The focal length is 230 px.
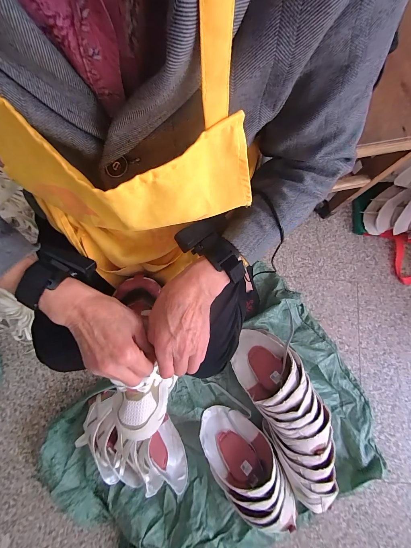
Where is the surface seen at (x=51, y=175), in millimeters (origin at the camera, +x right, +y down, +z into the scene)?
(-132, -84, 201)

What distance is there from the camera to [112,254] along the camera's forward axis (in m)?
0.33

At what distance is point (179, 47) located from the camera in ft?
0.41

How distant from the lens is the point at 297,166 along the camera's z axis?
25.4 centimetres

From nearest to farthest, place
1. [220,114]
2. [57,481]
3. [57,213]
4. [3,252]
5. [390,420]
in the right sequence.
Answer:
[220,114], [3,252], [57,213], [57,481], [390,420]

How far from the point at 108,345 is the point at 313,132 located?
11.98 inches

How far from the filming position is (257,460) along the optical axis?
607 millimetres

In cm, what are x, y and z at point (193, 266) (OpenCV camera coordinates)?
(-1.5, -0.9, 27.8)

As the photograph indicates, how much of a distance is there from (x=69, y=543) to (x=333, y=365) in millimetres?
826

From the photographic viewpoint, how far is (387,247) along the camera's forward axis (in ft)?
2.46

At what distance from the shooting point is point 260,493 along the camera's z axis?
0.53 m

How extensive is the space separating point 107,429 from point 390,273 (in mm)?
908

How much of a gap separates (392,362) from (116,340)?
2.629 feet

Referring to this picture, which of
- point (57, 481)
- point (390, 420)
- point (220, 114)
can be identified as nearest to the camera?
point (220, 114)

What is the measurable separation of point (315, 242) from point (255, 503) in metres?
0.70

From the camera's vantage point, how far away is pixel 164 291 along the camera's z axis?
0.948 ft

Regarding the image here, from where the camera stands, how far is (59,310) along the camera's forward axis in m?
0.27

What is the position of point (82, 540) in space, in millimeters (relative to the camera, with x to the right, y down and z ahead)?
(-312, 677, 595)

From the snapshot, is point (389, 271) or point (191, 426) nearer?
point (191, 426)

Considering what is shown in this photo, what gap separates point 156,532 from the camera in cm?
56.6

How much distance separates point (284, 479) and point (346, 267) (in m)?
0.60

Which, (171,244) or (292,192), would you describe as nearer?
(292,192)

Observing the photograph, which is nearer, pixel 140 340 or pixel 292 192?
pixel 292 192
